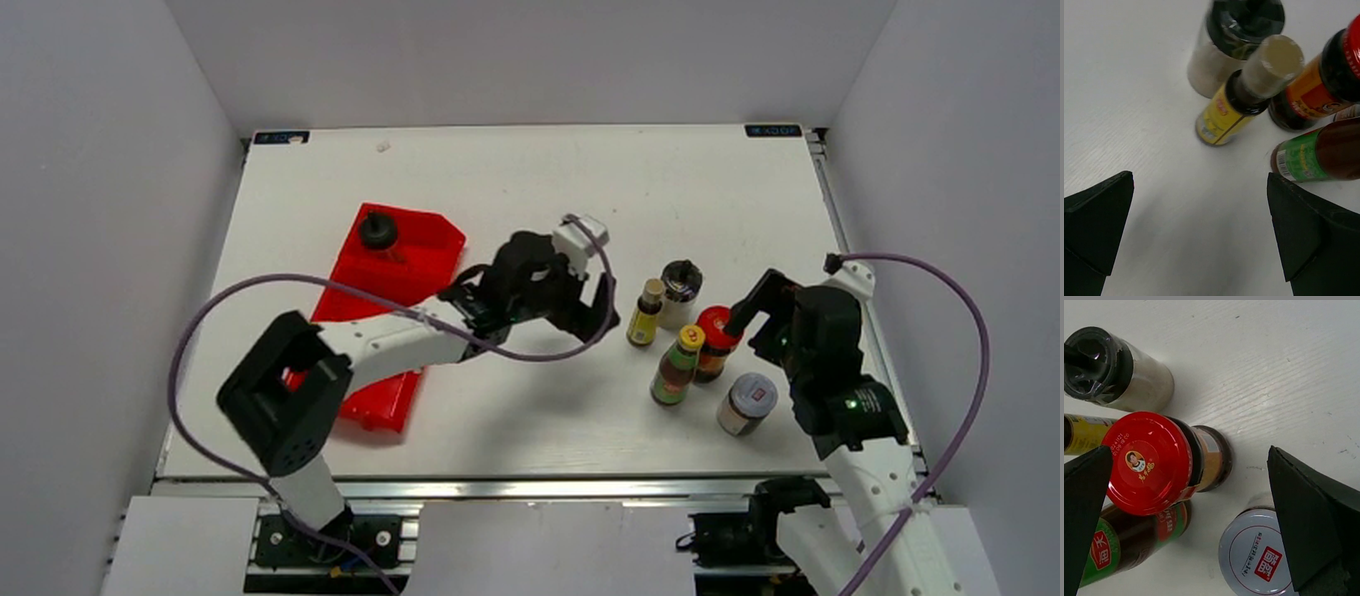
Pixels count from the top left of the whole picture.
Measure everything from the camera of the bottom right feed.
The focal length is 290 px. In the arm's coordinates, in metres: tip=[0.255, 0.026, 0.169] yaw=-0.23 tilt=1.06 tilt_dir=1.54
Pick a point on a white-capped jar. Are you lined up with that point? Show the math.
White-capped jar: at (1258, 562)
Going straight down, the gripper lands at: (1248, 457)
Gap right in the picture ≈ 0.024 m
Gap up in the picture ≈ -0.070 m
Picture right, in the arm's axes = (cos(yaw), sin(yaw)) = (cos(-0.23), sin(-0.23)) = (0.974, -0.228)
Picture up, in the arm's axes = (-sin(yaw), cos(yaw)) = (0.228, 0.974)
Move = gap right × picture right + gap up × picture up = 0.024 × (0.974, -0.228) + (-0.070) × (0.228, 0.974) = (0.007, -0.074) m
New position = tip + move = (0.255, 0.026) + (0.007, -0.074) = (0.262, -0.048) m
Length of the move = √(0.007² + (-0.074)²) = 0.074 m
Lined up (within 0.02 m)? 0.074 ≥ 0.02, so no
